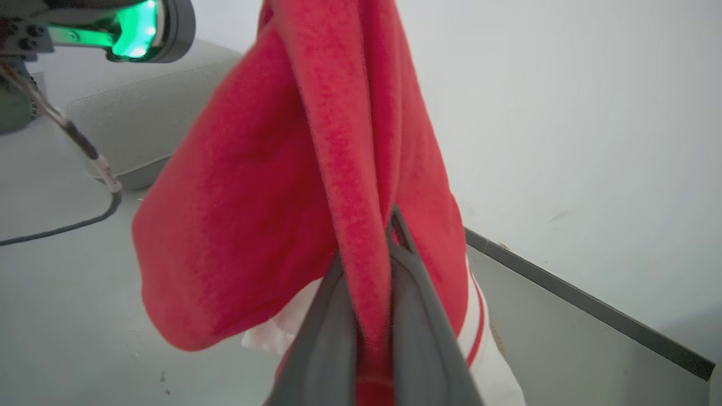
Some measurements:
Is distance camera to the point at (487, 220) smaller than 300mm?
No

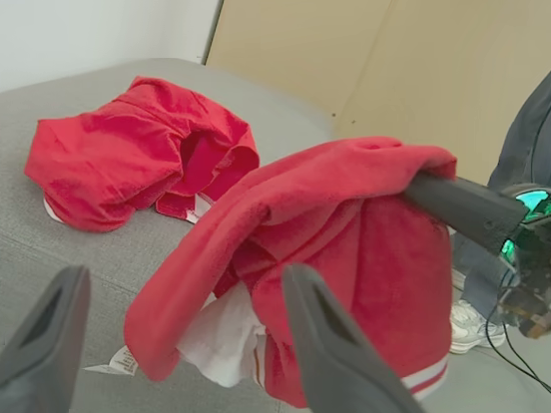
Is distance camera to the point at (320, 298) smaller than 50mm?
No

